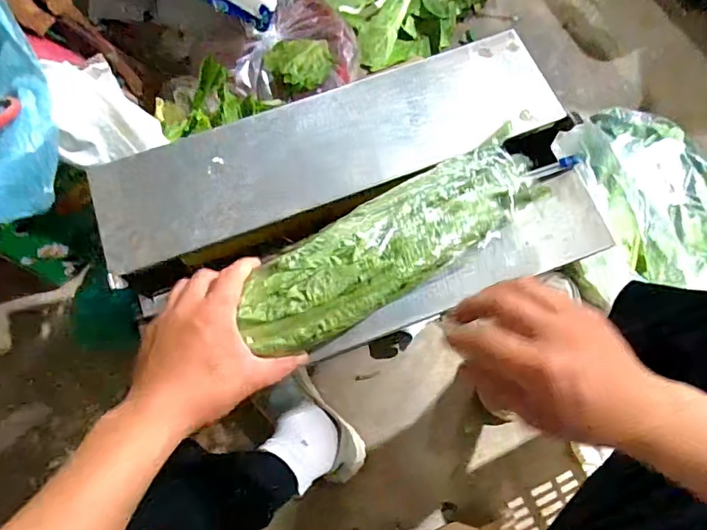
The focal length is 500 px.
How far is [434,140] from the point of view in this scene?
548 millimetres

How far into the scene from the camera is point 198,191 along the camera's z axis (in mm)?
536

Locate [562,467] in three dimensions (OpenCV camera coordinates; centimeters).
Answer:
(35.3, 34.2, 83.9)

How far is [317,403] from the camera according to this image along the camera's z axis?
81.7 centimetres

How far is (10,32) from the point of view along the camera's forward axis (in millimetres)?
640

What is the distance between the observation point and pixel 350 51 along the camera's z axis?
1052mm

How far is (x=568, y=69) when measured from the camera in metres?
1.146

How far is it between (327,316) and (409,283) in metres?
0.077

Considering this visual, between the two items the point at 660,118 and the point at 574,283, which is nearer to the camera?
the point at 574,283

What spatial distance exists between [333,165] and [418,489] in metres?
0.589

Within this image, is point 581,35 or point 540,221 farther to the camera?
point 581,35

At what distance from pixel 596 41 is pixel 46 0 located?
1084 mm

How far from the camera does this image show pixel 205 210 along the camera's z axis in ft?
1.740

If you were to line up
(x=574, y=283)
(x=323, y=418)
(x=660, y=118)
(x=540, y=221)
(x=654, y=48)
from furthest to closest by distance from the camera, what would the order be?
(x=654, y=48)
(x=660, y=118)
(x=574, y=283)
(x=323, y=418)
(x=540, y=221)

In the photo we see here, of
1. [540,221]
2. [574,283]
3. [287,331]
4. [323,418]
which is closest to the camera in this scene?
[287,331]

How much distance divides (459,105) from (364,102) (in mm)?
106

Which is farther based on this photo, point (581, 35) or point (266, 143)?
point (581, 35)

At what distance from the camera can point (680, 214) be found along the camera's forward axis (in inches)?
35.43

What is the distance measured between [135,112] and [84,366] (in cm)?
51.6

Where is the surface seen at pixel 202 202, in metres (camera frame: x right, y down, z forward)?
(-0.158, -0.066, 0.533)

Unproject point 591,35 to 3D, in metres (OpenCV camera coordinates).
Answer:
(0.548, -0.529, 1.142)

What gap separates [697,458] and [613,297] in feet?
1.500

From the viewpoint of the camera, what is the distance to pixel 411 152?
0.554 meters
